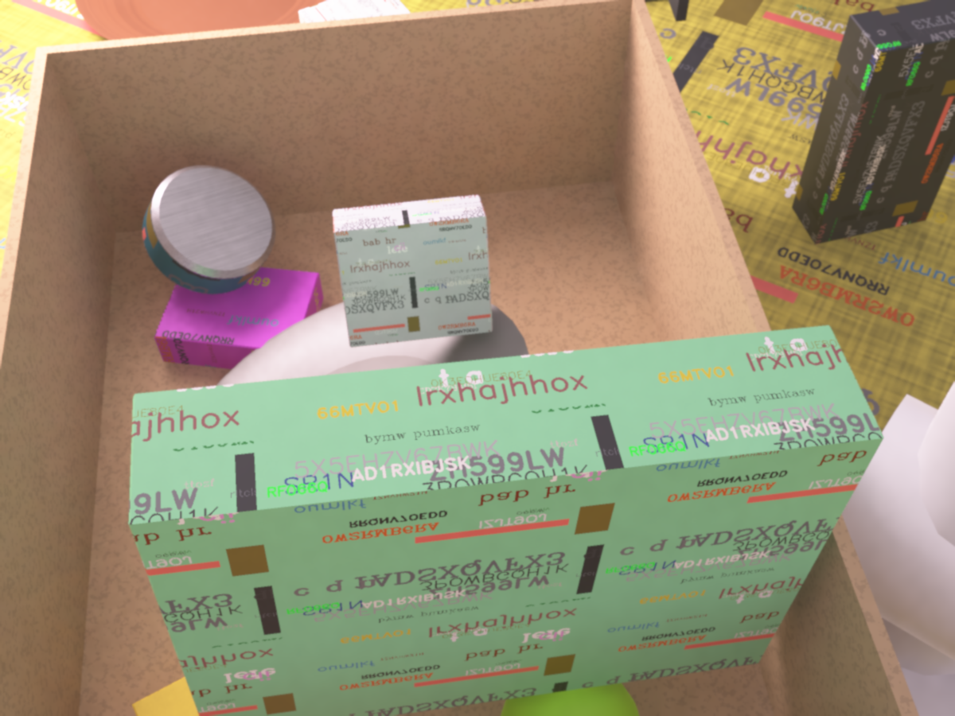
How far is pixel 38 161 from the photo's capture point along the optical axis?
67.5 centimetres

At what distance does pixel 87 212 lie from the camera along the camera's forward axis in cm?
77.6

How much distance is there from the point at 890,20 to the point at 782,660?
0.413 m

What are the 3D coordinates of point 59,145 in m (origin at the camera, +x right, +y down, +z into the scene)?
(-0.271, -0.137, 0.725)

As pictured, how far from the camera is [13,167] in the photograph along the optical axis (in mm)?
903

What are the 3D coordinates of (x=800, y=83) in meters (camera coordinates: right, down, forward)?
(0.277, -0.236, 0.959)

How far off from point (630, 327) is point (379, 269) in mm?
227

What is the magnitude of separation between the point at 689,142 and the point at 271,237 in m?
0.291

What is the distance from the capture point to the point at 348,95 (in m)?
0.782

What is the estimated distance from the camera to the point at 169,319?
2.509 ft

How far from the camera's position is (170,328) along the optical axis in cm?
76.0

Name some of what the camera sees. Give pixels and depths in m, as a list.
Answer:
- can [208,230]: 0.747 m

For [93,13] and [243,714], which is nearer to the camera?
[243,714]

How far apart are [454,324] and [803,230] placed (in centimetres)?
33.2

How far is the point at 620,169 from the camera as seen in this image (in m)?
0.848

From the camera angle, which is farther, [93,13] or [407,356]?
[93,13]

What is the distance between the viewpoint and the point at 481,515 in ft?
1.354

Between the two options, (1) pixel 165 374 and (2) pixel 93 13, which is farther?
(2) pixel 93 13
